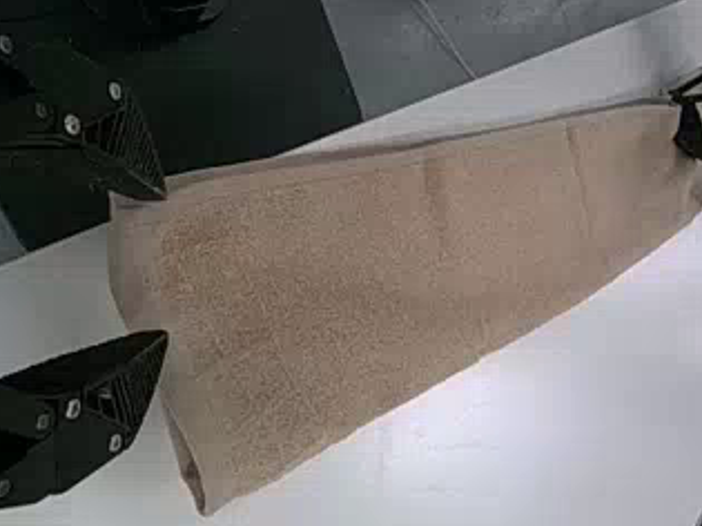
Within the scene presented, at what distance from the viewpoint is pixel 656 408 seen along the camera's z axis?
0.56m

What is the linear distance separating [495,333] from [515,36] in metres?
1.58

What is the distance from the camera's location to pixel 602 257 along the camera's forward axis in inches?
18.92

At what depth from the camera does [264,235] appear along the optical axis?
27.0cm

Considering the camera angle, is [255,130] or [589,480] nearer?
[589,480]

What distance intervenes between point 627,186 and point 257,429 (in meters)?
0.46

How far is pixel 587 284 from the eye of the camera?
463mm

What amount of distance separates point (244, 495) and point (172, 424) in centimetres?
6.3

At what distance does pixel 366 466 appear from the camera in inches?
12.59

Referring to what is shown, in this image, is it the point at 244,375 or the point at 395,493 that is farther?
the point at 395,493

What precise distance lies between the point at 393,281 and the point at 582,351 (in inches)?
10.45

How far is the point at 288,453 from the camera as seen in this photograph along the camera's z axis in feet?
0.89

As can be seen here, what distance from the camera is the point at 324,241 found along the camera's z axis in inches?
11.50

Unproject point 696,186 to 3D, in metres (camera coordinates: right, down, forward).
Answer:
(0.427, -0.095, 0.606)

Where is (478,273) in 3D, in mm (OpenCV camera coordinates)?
(96, 8, 369)

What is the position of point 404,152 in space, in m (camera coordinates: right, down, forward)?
(0.036, -0.076, 0.333)

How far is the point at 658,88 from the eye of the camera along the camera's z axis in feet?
1.93

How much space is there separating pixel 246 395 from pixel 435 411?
15.8 cm

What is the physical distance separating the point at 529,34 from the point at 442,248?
1.67 meters

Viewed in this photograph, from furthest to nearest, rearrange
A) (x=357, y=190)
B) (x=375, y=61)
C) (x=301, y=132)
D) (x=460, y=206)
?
(x=375, y=61)
(x=301, y=132)
(x=460, y=206)
(x=357, y=190)

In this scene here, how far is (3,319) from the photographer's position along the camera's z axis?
211 millimetres

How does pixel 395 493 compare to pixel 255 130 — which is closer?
pixel 395 493

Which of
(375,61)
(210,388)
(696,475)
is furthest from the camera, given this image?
(375,61)
